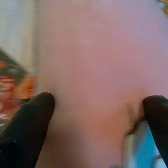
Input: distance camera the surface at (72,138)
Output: 8.7 centimetres
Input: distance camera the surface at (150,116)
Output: 8.8 centimetres
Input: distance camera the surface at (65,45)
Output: 12.0 centimetres
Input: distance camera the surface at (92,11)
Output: 13.2 centimetres
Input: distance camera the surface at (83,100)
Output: 9.8 centimetres
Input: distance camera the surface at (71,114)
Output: 9.4 centimetres
